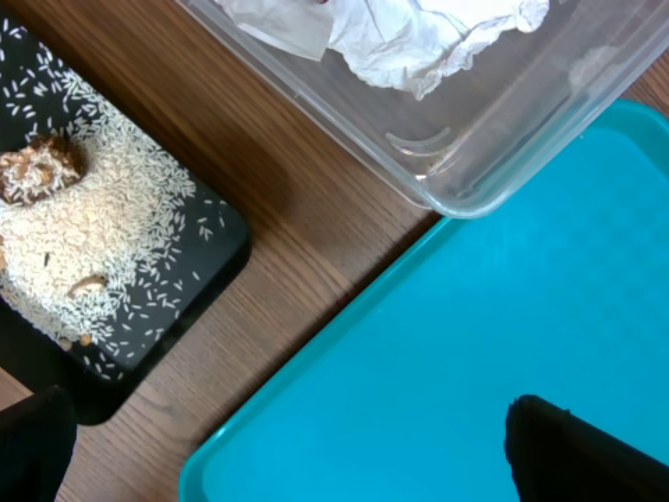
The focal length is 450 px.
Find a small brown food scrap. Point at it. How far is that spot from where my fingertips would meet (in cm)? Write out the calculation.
Where the fingertips would meet: pixel (287, 413), depth ~ 9.5 cm
Small brown food scrap: pixel (32, 172), depth ~ 28.4 cm
Ahead = object depth - fingertip depth = 28.4 - 9.5 = 18.9 cm
Right of the fingertips ~ -16.3 cm
Down from the fingertips ~ -8.5 cm
Total distance = sqrt(ahead**2 + right**2 + down**2) = sqrt(18.9**2 + (-16.3)**2 + (-8.5)**2) = 26.4 cm
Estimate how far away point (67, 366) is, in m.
0.33
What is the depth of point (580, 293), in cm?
29.9
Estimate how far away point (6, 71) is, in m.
0.30
